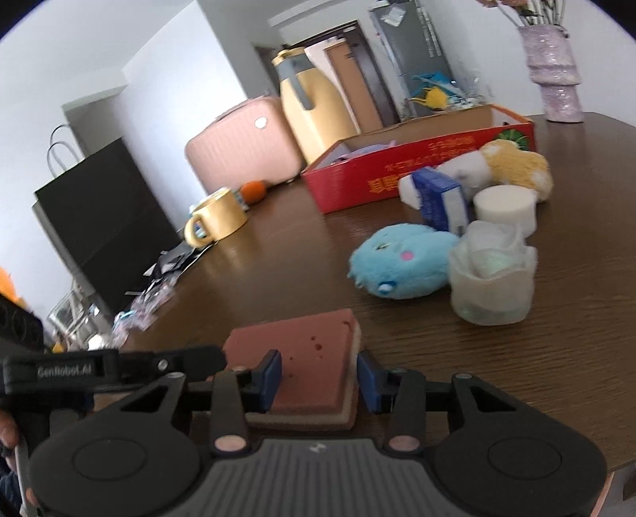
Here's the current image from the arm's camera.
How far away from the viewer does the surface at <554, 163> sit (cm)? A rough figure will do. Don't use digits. twenty-nine centimetres
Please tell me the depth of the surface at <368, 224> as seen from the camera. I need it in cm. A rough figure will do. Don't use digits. thirty-five centimetres
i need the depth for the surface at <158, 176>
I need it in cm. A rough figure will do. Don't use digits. three hundred twenty-five centimetres
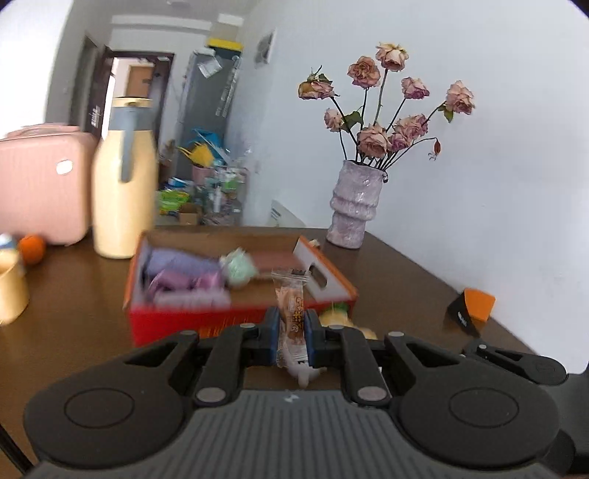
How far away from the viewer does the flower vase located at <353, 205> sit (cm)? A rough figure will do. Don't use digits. seventy-three centimetres
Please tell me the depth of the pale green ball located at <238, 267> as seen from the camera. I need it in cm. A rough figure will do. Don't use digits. forty-six centimetres
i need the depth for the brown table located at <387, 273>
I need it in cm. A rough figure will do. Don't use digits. sixty-nine centimetres
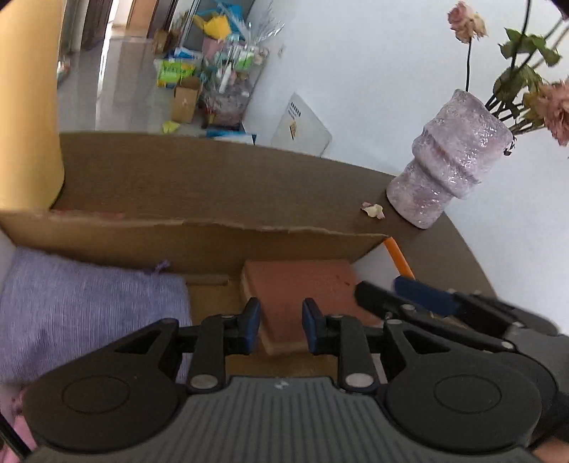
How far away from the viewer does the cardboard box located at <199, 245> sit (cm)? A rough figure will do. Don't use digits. eighteen centimetres
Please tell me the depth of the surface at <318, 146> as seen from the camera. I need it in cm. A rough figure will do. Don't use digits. one hundred three centimetres
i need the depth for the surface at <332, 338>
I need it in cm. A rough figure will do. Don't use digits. nine centimetres
